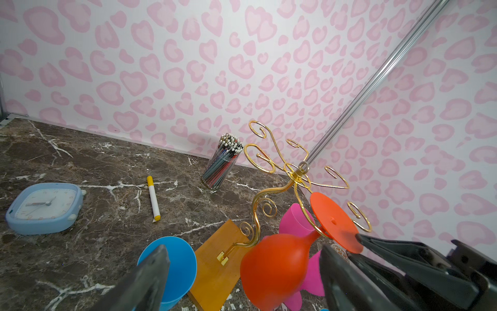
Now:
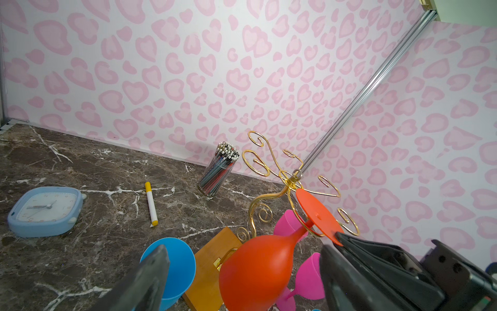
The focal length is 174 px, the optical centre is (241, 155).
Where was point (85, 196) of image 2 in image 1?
[85, 192]
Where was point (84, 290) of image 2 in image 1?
[86, 287]
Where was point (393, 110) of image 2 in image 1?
[408, 96]
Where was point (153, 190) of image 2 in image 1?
[155, 184]
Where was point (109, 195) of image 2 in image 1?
[111, 190]
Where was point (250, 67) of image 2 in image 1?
[254, 53]
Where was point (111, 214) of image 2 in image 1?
[112, 209]
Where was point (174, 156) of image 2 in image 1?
[176, 149]
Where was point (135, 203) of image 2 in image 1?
[137, 198]
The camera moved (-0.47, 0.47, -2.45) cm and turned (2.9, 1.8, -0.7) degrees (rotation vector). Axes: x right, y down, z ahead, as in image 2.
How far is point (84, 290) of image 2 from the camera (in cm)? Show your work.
In image 1: (86, 287)
Lens distortion: small, but non-square pixels can throw off triangulation
Estimated depth ≈ 31.5 cm
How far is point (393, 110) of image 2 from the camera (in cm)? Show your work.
In image 1: (408, 96)
Lens distortion: small
With the camera's turn undone = (408, 96) rotated by (-2.9, -1.8, 0.7) degrees = (396, 109)
Shift in x = 396 − 393 = 3 px, too small to triangulate
Estimated depth ≈ 76.3 cm
